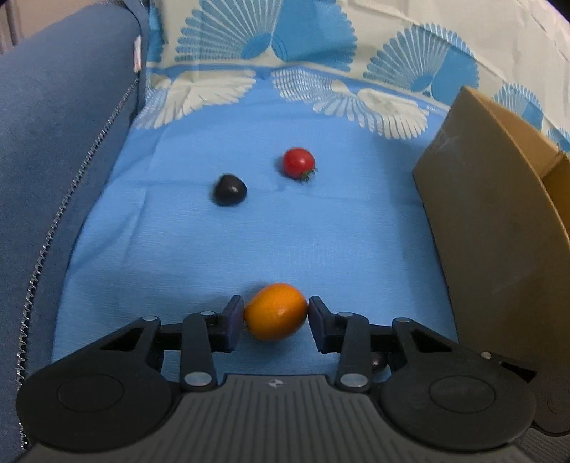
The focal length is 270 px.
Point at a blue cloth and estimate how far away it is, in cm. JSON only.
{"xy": [321, 232], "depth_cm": 23.1}
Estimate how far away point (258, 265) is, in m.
0.207
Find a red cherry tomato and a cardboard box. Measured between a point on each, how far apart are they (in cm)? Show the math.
Red cherry tomato: at (298, 162), depth: about 24.6 cm
Cardboard box: at (499, 249), depth: about 15.8 cm
Gap in the image plane: about 17.8 cm
Depth gap = 24.6 - 15.8 = 8.8 cm
Straight-line distance = sqrt(gap in the image plane^2 + depth gap^2) = sqrt(17.8^2 + 8.8^2) = 19.9 cm
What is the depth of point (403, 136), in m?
0.326
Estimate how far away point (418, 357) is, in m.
0.065
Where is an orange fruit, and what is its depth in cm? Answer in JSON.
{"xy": [276, 312], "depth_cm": 13.5}
